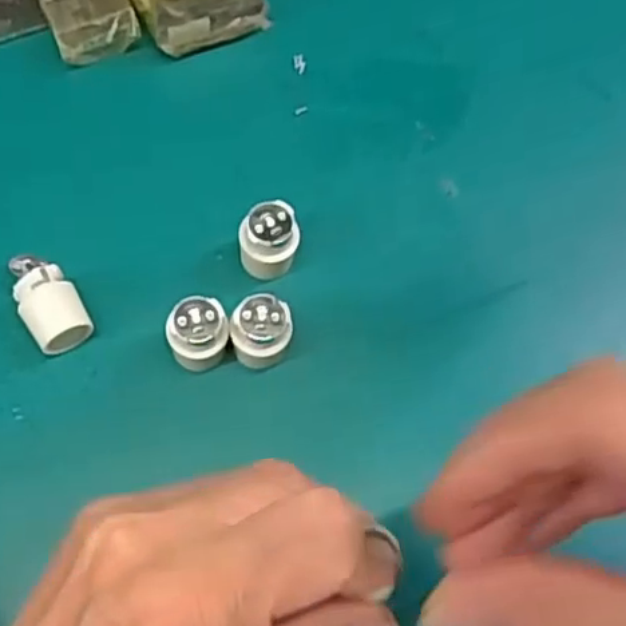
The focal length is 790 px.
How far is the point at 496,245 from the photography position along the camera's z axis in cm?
31.8

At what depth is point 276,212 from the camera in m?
0.283

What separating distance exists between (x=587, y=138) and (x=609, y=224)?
38 mm

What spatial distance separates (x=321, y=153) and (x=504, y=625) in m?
0.205

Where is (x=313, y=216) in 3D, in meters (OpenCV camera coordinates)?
(0.000, -0.038, 0.315)

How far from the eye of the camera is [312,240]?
311 millimetres

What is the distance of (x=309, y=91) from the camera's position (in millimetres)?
336

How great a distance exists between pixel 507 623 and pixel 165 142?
8.79 inches

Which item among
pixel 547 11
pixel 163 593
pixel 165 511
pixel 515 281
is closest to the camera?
pixel 163 593

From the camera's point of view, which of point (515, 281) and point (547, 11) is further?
point (547, 11)

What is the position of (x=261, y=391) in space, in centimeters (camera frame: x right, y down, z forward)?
(-1.9, 2.9, 29.2)

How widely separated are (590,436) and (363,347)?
0.149m

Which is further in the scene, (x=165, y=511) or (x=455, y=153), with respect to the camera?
(x=455, y=153)

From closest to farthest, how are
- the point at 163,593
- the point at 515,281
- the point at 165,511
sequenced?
the point at 163,593 < the point at 165,511 < the point at 515,281

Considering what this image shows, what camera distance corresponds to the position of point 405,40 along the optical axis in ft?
1.145

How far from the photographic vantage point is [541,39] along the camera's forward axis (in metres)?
0.349

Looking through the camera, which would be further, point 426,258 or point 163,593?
point 426,258

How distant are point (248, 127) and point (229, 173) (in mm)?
22

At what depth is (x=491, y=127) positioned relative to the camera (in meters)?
0.335

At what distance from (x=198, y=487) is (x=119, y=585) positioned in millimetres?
37

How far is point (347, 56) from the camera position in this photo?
1.130 ft

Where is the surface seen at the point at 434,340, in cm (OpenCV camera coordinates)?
(4.5, 1.1, 30.4)

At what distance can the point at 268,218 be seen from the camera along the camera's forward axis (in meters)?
0.281
